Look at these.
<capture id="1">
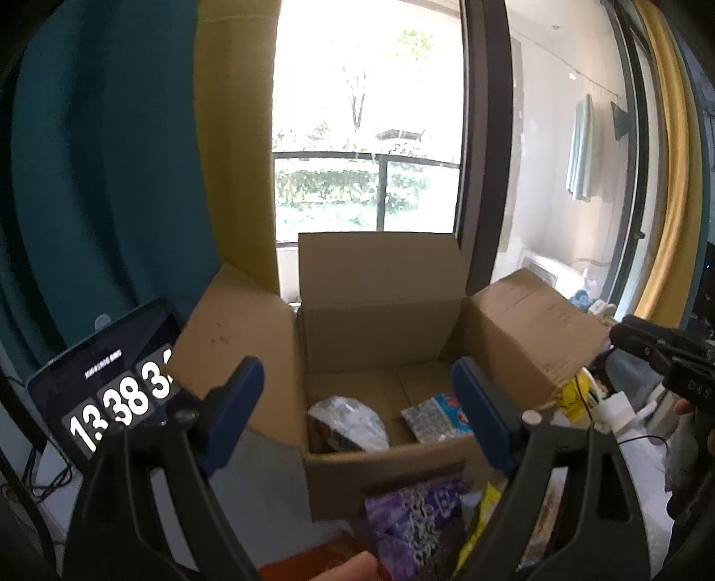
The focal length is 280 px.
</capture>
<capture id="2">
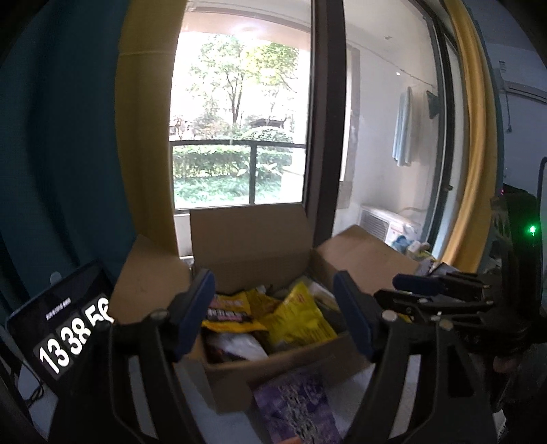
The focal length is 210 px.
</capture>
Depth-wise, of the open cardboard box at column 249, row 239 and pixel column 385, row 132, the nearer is the open cardboard box at column 249, row 239.
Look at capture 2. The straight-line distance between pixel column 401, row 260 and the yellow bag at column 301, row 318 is 8.4 inches.
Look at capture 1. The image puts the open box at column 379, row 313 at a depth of 15.9 inches.
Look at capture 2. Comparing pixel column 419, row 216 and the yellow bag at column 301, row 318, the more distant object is pixel column 419, row 216.
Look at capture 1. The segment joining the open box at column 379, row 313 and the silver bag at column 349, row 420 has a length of 7.2 inches.
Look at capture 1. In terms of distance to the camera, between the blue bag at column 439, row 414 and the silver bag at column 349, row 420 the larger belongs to the blue bag.
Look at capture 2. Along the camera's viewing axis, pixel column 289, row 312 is 12.0 inches out.
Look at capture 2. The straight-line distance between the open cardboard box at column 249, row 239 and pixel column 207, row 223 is 3.7 inches.
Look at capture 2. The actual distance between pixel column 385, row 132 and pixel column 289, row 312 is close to 90.8 inches.
